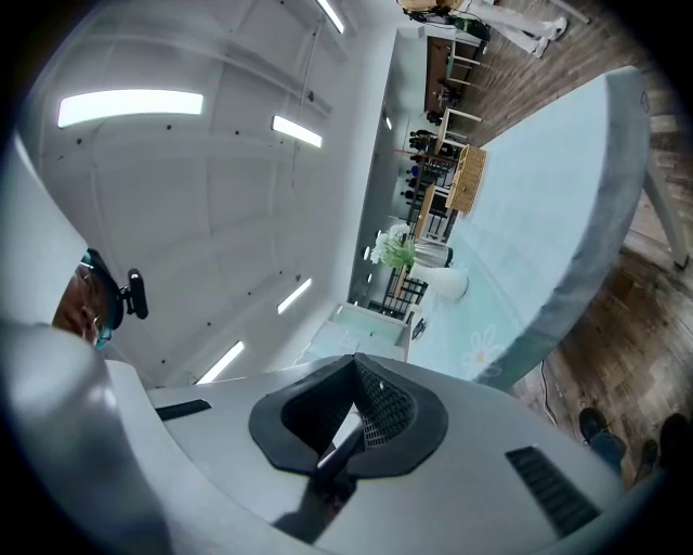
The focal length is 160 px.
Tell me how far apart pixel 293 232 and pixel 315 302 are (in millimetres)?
2258

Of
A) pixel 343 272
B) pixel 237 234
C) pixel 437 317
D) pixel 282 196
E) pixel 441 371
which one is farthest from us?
pixel 343 272

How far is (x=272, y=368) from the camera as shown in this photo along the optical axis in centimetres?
317.9

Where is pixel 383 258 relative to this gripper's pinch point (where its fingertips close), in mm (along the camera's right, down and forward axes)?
(117, -119, 489)

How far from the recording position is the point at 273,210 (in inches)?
122.84

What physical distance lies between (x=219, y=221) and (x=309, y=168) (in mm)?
2363

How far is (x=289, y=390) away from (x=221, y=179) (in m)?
3.145

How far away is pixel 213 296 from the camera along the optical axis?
7.985ft

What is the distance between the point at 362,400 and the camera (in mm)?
91

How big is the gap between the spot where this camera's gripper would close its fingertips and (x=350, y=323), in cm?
466.6

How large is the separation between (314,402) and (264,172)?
359.0cm

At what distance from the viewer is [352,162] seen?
3518 mm

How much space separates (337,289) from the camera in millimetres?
5405

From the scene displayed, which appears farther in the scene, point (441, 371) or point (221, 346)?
point (221, 346)

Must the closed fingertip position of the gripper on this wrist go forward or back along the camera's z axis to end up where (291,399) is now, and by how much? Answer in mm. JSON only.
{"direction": "back", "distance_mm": 49}

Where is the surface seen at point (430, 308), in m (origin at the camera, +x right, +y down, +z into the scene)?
(0.418, 0.176, 0.843)

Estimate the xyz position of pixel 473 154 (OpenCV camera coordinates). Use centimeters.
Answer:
(52.1, -53.1, 51.7)

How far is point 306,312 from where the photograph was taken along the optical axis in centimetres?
464.9

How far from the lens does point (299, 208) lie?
374.4 centimetres

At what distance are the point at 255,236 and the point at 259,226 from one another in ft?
0.775

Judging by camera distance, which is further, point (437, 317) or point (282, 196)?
point (282, 196)

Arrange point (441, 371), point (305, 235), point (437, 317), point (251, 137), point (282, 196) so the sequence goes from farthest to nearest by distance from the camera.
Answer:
point (305, 235)
point (282, 196)
point (251, 137)
point (437, 317)
point (441, 371)

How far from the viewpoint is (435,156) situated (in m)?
2.791

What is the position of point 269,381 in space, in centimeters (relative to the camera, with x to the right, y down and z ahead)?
(-4.4, 5.4, 7.0)

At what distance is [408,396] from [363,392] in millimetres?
41

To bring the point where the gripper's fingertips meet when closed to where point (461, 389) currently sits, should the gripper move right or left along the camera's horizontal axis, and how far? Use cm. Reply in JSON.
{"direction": "right", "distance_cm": 5.7}

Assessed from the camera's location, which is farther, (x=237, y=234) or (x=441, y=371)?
(x=237, y=234)
